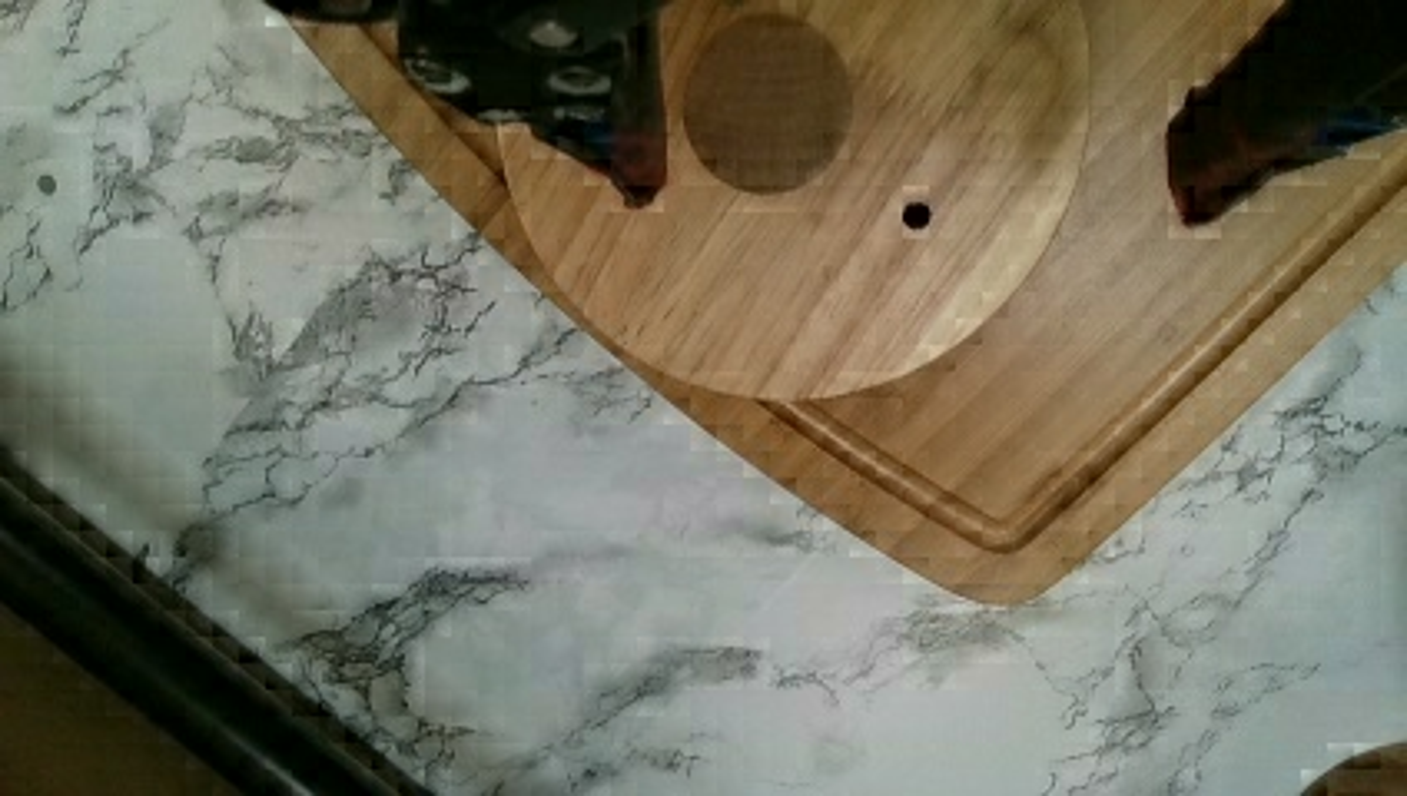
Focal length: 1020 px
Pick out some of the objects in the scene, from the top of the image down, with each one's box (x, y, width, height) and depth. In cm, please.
- wooden cutting board: [299, 0, 1108, 604]; 28.4 cm
- round wooden board: [501, 0, 587, 401]; 24.3 cm

